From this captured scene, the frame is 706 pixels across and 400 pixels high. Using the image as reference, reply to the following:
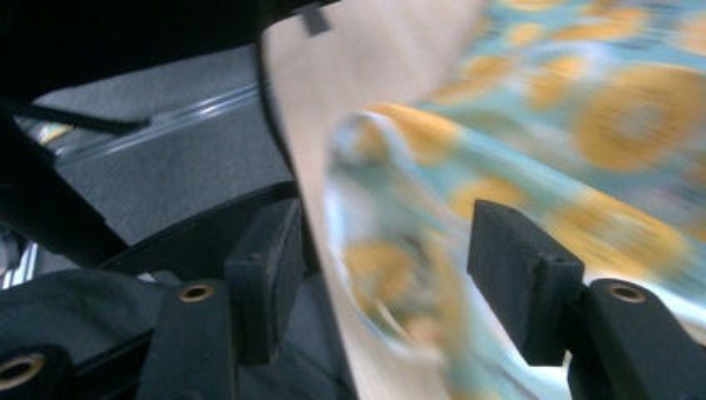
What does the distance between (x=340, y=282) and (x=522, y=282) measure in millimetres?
138

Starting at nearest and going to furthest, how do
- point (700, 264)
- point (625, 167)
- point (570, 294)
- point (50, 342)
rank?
point (570, 294) < point (700, 264) < point (625, 167) < point (50, 342)

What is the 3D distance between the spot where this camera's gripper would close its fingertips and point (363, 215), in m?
0.10

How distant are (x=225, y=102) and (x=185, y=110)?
0.14 metres

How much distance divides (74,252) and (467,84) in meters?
0.46

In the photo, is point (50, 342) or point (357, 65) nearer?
point (50, 342)

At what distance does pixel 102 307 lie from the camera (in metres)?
0.25

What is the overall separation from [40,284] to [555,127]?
35.4 cm

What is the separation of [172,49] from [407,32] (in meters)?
1.07

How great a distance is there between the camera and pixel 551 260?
69 mm

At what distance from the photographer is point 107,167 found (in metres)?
1.14

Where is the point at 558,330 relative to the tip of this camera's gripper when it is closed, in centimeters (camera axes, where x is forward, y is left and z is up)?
(-4.0, -3.3, -2.0)

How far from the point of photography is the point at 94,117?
1102 millimetres

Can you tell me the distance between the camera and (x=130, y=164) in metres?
1.13

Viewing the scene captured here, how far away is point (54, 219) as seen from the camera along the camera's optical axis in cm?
37.5

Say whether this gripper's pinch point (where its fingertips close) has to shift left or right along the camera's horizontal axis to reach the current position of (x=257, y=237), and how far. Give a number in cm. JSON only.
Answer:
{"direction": "left", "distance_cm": 3.0}

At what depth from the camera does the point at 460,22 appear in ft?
0.98

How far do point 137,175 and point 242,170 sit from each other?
13.41 inches

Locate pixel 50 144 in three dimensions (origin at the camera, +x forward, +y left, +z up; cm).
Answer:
(122.1, 102.5, 18.8)

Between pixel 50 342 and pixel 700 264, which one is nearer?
pixel 700 264

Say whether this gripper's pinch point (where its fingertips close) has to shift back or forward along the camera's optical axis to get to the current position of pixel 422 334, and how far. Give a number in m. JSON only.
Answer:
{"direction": "forward", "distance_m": 0.070}

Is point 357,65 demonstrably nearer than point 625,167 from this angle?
No

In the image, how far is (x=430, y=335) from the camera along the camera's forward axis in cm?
18.1

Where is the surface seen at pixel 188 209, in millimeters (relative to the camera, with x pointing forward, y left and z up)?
(1028, 465, -27)

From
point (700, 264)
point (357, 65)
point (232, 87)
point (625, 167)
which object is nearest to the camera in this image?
point (700, 264)

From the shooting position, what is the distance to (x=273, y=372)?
9.14 inches

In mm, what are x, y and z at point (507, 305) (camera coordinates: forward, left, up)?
(82, -35, -24)
